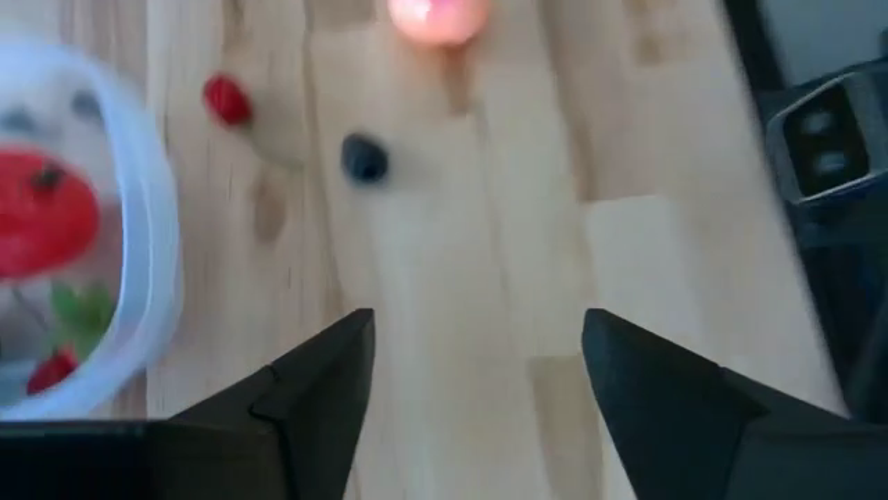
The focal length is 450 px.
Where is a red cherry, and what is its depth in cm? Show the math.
Pixel: (226, 99)
Edges: (212, 113), (241, 90)
Size in the image = √((241 − 212)² + (113 − 90)²) = 37 px
Physical size ≈ 1.9 cm
Distance from the camera = focal length × physical size ÷ size in the image = 450 × 1.9 ÷ 37 = 23.1 cm
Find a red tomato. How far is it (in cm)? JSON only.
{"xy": [47, 199], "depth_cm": 18.7}
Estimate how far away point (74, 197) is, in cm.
19.4
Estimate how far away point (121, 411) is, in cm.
21.0
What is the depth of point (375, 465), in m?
0.199
